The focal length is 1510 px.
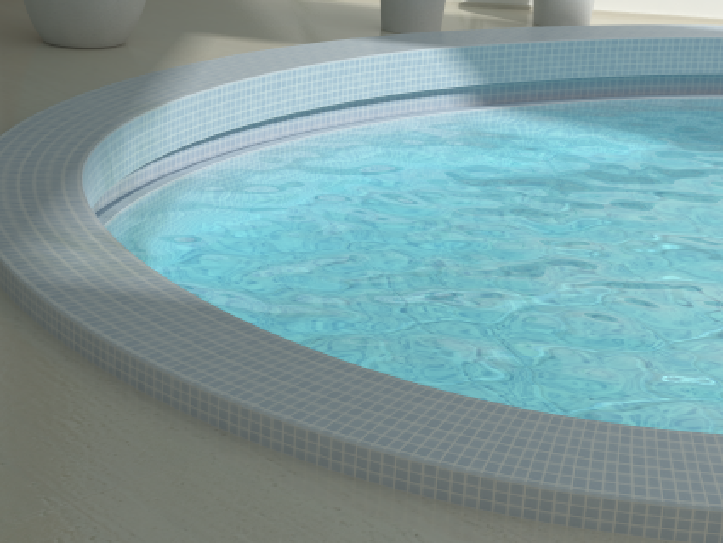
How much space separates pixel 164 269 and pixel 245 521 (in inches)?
85.6

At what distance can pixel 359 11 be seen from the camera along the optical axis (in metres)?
8.53

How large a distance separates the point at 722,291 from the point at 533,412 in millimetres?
2029

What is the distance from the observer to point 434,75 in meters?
7.27

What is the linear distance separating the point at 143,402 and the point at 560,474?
995 millimetres

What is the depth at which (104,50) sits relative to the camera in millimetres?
7111

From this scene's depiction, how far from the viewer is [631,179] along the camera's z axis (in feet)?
21.2

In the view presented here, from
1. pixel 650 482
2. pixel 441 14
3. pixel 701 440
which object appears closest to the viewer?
pixel 650 482

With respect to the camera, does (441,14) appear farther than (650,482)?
Yes

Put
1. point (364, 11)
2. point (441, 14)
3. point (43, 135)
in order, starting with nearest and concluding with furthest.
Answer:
point (43, 135) → point (441, 14) → point (364, 11)

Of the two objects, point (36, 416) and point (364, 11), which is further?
point (364, 11)

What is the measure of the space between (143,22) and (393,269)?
315cm

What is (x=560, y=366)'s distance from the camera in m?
4.49

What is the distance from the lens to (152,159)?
583 centimetres

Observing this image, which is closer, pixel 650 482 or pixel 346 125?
pixel 650 482

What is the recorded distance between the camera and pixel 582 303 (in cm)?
500

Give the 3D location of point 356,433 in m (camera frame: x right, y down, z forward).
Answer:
(-0.01, 0.34, 3.23)

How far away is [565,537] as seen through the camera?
3.02 m

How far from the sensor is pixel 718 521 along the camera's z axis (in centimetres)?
301

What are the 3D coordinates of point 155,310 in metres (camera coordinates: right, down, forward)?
(-0.52, 0.10, 3.82)

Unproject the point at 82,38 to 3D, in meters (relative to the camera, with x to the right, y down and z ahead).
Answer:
(-1.31, -1.09, 7.05)

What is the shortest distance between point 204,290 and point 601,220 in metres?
1.76

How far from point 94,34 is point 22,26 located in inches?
26.3
